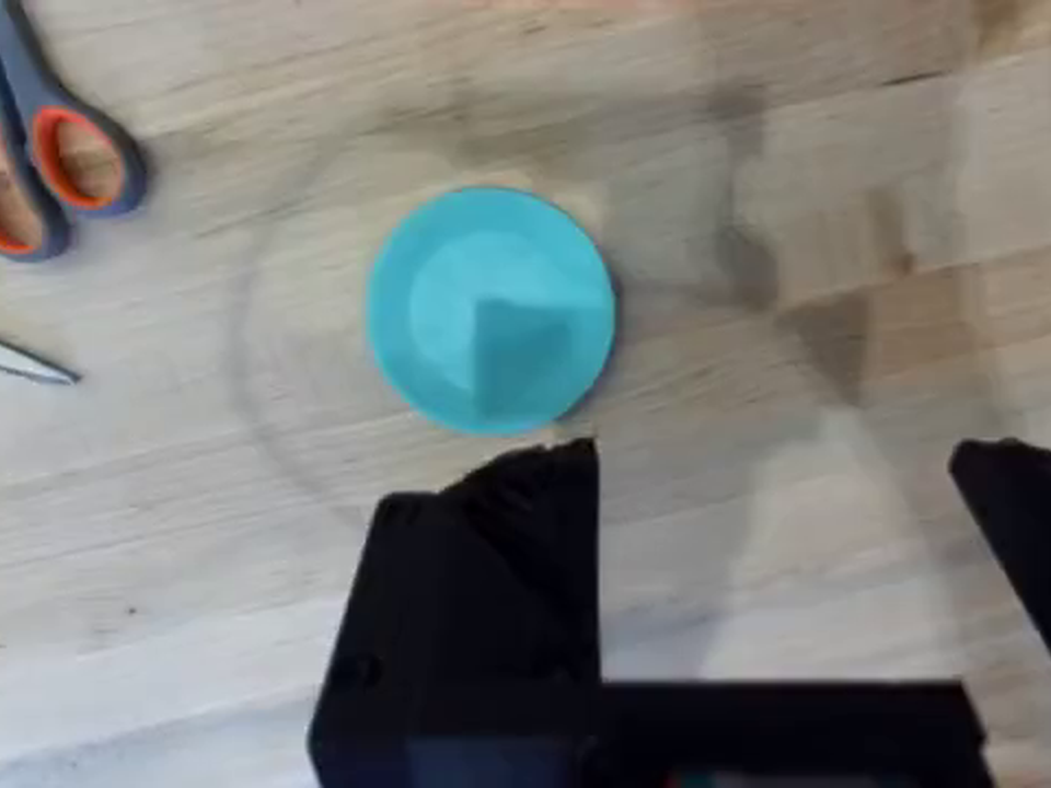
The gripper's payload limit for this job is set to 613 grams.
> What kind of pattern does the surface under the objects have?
Streaky wood grain
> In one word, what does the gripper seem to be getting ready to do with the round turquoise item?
Grasping
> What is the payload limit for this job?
613 grams
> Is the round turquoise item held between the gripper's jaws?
No, it isn't
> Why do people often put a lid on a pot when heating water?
A lid keeps heat in, so the water boils sooner.
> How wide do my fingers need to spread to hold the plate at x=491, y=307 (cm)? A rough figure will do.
About 11 centimeters.
